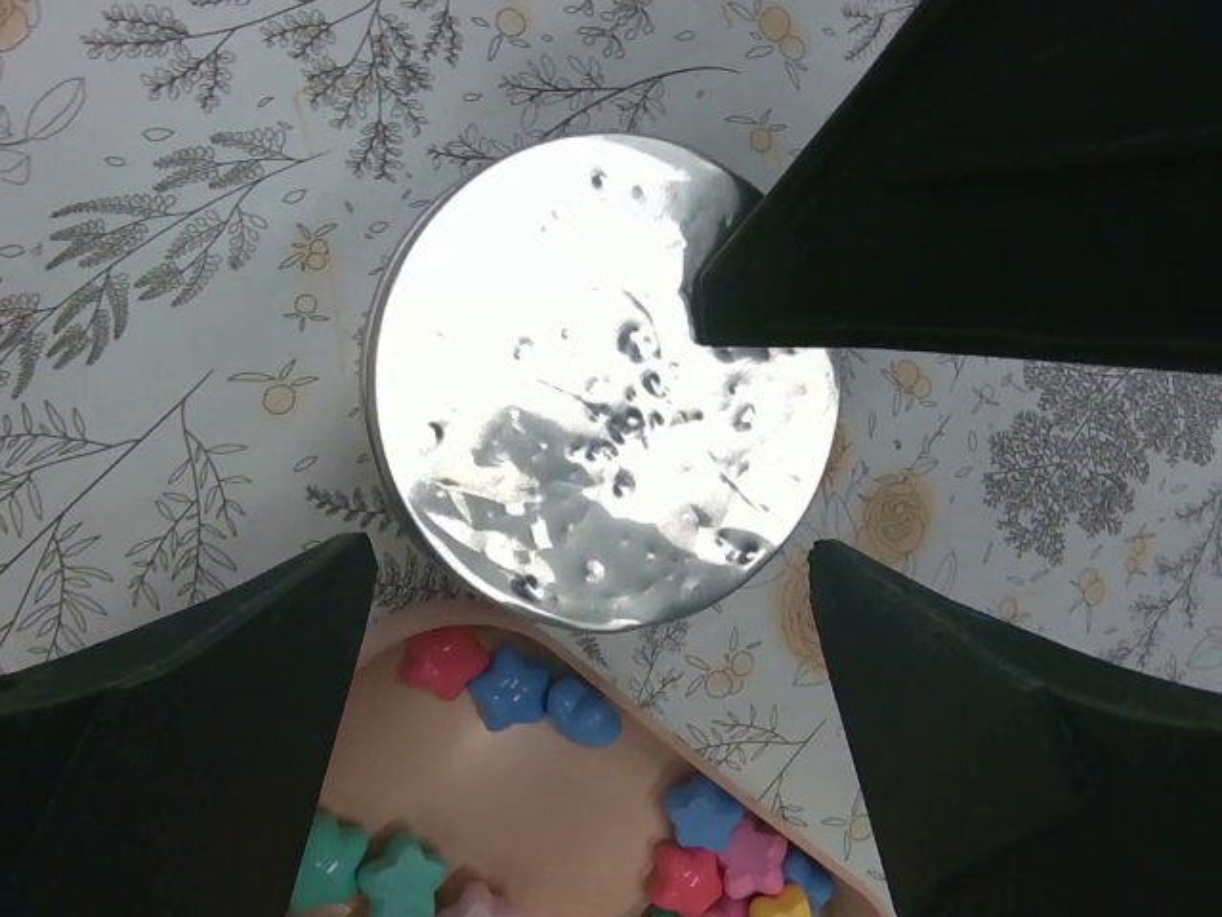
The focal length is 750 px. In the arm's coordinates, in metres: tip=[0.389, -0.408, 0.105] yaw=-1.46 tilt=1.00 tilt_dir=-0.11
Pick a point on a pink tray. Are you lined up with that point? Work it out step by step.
Pink tray: at (558, 822)
Spot straight below the gripper: (589, 556)
Error right in the image ≈ 0.016 m (as if seen from straight overhead; perspective puts the point's pixel left of the landing spot)
Error up in the image ≈ -0.080 m
Image right, in the arm's axes = (cos(yaw), sin(yaw)) = (cos(-1.46), sin(-1.46)) = (0.111, -0.994)
Image up, in the arm's axes = (-sin(yaw), cos(yaw)) = (0.994, 0.111)
Move = error right * image right + error up * image up = 0.016 * (0.111, -0.994) + (-0.080) * (0.994, 0.111) = (-0.078, -0.025) m
Goal = tip + move = (0.389, -0.408) + (-0.078, -0.025) = (0.311, -0.433) m
Length of the move = sqrt((-0.078)^2 + (-0.025)^2) = 0.082 m
Lined up (within 0.02 m)? 0.082 >= 0.02, so no
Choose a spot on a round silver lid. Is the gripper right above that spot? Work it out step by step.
Round silver lid: at (604, 469)
Spot straight below the gripper: (589, 556)
Error right in the image ≈ -0.006 m
Error up in the image ≈ 0.016 m
Image right, in the arm's axes = (cos(yaw), sin(yaw)) = (cos(-1.46), sin(-1.46)) = (0.111, -0.994)
Image up, in the arm's axes = (-sin(yaw), cos(yaw)) = (0.994, 0.111)
Move = error right * image right + error up * image up = -0.006 * (0.111, -0.994) + 0.016 * (0.994, 0.111) = (0.015, 0.008) m
Goal = tip + move = (0.389, -0.408) + (0.015, 0.008) = (0.404, -0.400) m
Length of the move = sqrt(0.015^2 + 0.008^2) = 0.017 m
Lined up (within 0.02 m)? 0.017 < 0.02, so yes
